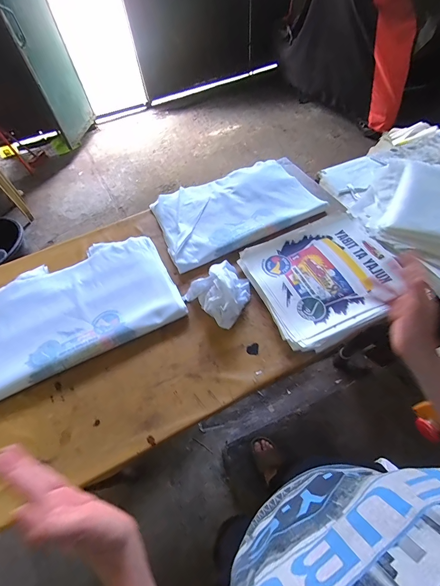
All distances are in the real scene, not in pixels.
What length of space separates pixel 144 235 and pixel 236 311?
1.461 feet

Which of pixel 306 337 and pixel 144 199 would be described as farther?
pixel 144 199

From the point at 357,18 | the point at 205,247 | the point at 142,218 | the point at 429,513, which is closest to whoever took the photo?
the point at 429,513

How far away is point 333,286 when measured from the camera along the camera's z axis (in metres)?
0.789

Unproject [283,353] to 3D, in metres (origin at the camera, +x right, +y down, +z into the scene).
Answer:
(0.163, 0.154, 0.728)

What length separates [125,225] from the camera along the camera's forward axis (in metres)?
1.035

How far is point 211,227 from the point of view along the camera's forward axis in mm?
959

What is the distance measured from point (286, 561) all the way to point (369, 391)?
1.207m

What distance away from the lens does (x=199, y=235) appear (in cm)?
94.2

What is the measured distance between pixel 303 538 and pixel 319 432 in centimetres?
105.8

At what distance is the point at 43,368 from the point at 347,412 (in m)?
1.176

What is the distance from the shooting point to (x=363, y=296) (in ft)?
2.475

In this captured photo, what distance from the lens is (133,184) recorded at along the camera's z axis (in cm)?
257.8

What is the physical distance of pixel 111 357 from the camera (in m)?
0.757

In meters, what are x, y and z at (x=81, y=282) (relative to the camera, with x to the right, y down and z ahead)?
(-0.426, -0.033, 0.876)

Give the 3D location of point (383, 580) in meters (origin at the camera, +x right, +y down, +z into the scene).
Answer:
(0.111, 0.195, 0.193)

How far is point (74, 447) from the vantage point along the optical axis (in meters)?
0.642

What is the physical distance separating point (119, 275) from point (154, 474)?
0.880 metres

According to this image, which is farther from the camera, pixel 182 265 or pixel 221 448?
pixel 221 448

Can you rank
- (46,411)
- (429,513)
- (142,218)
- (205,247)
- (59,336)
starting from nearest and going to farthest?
(429,513) → (46,411) → (59,336) → (205,247) → (142,218)

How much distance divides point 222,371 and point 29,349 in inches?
20.37

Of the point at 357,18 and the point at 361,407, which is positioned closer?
the point at 361,407

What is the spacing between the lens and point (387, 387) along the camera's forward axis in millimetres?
1258
